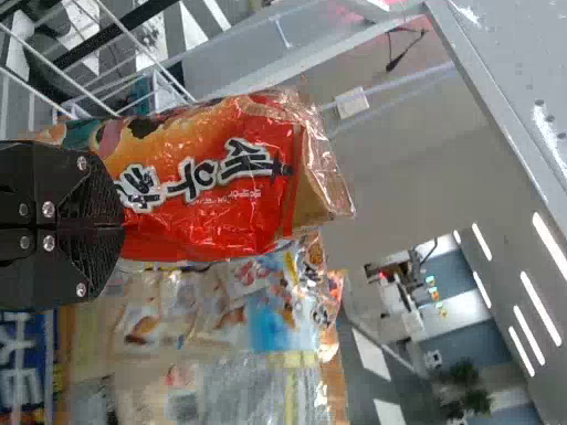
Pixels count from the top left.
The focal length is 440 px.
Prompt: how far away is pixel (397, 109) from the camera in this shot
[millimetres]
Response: 1628 mm

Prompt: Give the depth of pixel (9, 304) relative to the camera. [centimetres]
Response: 11.4 cm

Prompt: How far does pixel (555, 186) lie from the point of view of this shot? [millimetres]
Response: 297 mm

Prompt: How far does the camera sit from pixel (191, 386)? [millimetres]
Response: 265 mm

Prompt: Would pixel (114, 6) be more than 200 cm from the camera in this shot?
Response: Yep

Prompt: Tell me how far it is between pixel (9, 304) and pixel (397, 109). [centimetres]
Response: 164.2 cm

